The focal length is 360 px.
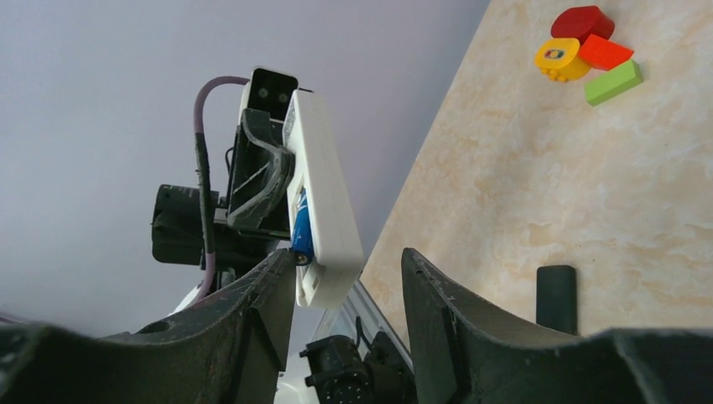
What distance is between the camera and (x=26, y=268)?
599mm

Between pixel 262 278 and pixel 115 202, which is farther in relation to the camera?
pixel 115 202

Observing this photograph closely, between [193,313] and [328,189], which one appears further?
[328,189]

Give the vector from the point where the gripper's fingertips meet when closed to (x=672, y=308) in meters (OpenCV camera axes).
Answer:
(0.259, 0.064, 0.142)

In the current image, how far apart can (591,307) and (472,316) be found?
1.112ft

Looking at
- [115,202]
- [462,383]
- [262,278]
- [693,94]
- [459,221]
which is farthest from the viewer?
[115,202]

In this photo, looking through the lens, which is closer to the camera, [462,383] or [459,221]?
[462,383]

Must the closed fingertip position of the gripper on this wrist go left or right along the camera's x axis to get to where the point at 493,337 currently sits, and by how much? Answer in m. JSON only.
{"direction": "right", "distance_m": 0.027}

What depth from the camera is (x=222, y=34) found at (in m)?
0.59

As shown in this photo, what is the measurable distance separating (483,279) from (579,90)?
0.849ft

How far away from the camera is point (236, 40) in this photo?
23.47 inches

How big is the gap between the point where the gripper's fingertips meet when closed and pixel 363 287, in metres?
0.59

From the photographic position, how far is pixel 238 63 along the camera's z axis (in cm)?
60.7

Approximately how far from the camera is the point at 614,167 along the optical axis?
367 mm

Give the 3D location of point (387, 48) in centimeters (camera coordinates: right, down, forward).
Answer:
(5.7, -29.2, 67.9)

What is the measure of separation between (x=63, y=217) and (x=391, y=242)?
560mm

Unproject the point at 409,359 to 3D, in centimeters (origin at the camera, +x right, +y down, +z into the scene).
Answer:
(7.8, 23.2, 54.1)

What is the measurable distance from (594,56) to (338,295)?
0.42 metres

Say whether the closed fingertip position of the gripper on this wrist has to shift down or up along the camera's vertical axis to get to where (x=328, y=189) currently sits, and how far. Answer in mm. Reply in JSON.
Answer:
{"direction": "up", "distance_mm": 27}

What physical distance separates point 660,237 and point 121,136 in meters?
0.71

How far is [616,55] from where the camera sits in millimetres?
392

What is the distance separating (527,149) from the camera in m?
0.47

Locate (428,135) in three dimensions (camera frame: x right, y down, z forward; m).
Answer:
(0.136, -0.132, 0.692)

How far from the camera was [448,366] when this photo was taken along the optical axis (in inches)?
2.96

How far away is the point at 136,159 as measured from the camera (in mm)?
602

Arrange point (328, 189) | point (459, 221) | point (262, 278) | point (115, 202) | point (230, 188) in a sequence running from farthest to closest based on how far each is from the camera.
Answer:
point (115, 202), point (459, 221), point (230, 188), point (328, 189), point (262, 278)

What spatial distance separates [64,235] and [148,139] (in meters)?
0.21
